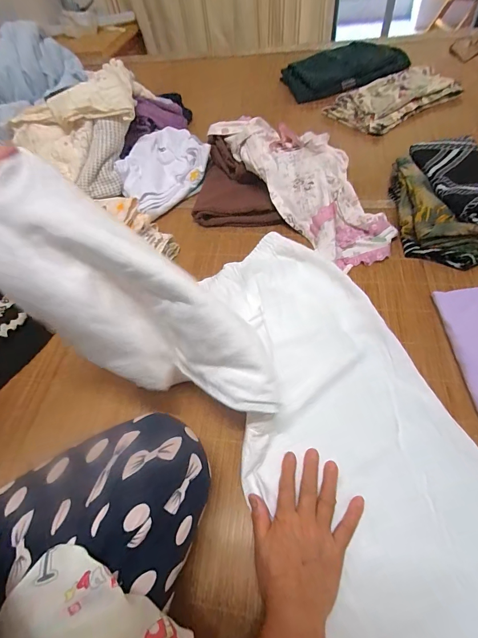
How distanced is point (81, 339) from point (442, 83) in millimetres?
1162

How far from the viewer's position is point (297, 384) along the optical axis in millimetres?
505

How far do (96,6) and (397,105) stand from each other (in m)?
1.948

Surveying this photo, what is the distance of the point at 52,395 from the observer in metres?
0.540

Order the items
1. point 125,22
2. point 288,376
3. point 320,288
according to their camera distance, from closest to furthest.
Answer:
point 288,376
point 320,288
point 125,22

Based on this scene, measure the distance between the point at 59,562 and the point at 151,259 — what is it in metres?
0.277

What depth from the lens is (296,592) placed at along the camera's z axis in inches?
12.91

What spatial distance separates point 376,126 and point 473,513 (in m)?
0.881

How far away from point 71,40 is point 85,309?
6.683 feet

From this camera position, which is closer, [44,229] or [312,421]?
[44,229]

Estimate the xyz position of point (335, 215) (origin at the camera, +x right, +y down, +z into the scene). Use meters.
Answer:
(0.179, -0.193, 0.623)

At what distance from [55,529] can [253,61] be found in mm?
1488

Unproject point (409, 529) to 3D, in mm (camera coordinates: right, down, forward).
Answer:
(198, 245, 390)

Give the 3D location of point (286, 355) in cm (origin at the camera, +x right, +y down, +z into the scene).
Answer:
(7.6, 5.8, 53.5)

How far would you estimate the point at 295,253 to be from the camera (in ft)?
2.079

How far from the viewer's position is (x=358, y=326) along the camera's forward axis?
537 mm

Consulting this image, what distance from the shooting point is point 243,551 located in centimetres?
39.7

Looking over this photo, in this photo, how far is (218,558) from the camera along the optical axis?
39.5 cm

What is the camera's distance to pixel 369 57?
107.1cm

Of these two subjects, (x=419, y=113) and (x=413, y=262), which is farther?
(x=419, y=113)

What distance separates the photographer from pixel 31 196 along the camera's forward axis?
0.287 meters

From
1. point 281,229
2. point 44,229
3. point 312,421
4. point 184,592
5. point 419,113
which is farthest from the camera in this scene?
point 419,113

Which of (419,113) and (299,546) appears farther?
(419,113)
